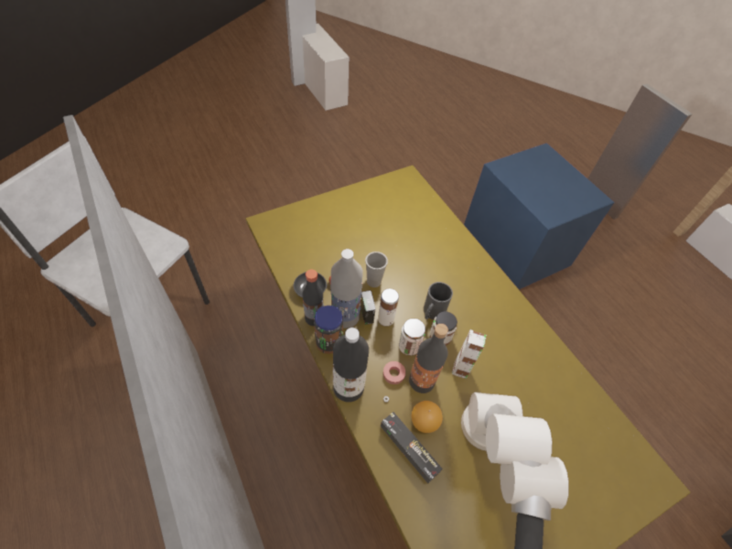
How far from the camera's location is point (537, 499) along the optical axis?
935mm

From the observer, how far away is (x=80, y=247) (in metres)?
1.93

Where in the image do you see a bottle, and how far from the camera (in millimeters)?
[349,366], 1090 millimeters

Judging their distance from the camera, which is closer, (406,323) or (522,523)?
(522,523)

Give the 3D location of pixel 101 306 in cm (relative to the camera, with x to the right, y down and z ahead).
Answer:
(-102.2, 12.2, 176.8)

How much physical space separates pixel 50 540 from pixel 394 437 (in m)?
1.45

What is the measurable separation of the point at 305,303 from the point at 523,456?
692 mm

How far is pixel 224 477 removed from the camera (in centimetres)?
135.7

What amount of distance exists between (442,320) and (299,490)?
1021 millimetres

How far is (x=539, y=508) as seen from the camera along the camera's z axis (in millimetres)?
928

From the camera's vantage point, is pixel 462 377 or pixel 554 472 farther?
pixel 462 377

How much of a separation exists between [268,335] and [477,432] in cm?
133.6

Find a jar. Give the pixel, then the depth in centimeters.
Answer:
(328, 328), 123.9 centimeters

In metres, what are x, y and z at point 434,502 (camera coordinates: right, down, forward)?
(0.169, 0.566, 1.136)

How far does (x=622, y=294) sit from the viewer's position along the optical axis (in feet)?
8.27

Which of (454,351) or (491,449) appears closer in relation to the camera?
(491,449)

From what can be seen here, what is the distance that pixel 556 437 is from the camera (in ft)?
4.10

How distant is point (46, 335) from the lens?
2.18 meters

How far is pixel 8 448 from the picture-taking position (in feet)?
6.15

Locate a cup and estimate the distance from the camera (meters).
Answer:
(375, 274), 1.440 meters
